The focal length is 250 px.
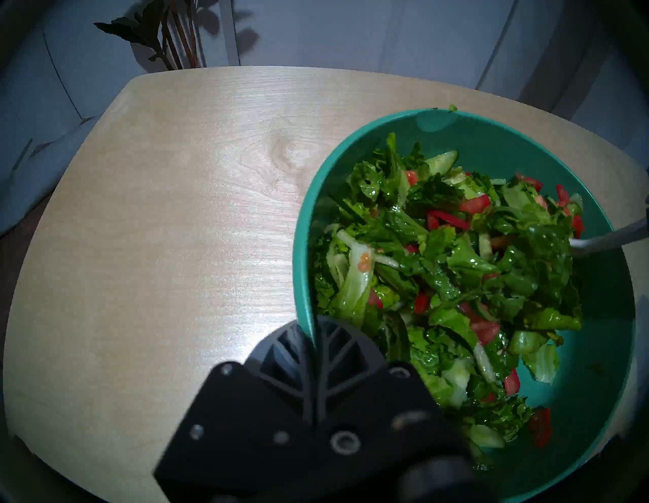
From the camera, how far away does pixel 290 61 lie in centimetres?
125.8

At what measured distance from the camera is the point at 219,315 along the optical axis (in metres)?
0.173

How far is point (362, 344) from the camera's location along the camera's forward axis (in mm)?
84

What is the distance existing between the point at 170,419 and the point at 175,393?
18mm

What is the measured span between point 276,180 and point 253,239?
0.212 ft

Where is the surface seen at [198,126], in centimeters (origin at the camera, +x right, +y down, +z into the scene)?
(-13.7, -13.9, 26.1)

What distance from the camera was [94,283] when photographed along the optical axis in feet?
0.579

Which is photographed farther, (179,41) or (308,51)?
(308,51)

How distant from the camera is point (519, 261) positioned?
0.392ft

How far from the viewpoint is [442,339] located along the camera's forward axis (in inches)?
4.76

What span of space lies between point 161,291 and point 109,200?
0.397ft

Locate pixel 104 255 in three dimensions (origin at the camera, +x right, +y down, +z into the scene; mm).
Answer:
(-185, 5, 188)

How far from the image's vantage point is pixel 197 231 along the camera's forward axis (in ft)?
0.664

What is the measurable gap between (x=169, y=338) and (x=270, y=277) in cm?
8.4

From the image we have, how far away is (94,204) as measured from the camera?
209 millimetres

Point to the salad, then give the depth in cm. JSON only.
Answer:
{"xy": [452, 267], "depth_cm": 12.6}

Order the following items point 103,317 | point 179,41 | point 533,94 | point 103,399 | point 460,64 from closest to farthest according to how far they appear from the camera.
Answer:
point 103,399, point 103,317, point 179,41, point 460,64, point 533,94

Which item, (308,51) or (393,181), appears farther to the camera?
(308,51)
